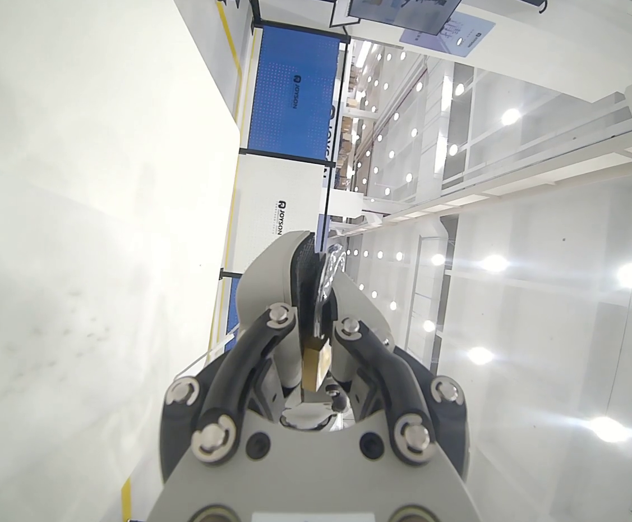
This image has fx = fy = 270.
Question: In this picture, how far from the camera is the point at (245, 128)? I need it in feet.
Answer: 10 ft

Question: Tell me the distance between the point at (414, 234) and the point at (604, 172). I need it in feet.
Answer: 17 ft

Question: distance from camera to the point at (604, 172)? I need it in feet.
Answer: 15 ft

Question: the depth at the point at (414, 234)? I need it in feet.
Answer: 31 ft

